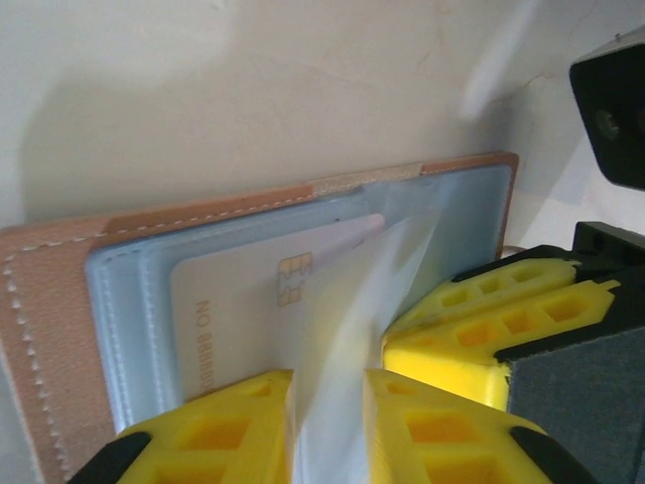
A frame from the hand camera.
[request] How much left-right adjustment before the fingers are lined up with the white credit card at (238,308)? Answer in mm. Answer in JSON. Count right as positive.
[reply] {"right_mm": -19}
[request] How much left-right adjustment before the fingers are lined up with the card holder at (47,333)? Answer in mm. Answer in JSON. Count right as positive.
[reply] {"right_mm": -47}
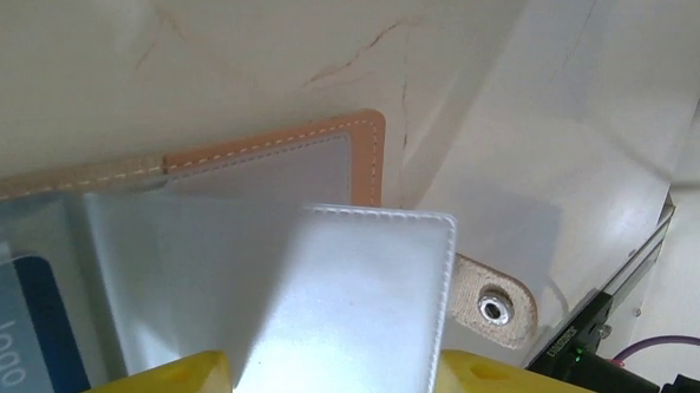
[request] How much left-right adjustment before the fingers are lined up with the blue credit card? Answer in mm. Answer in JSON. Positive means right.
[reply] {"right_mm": -50}
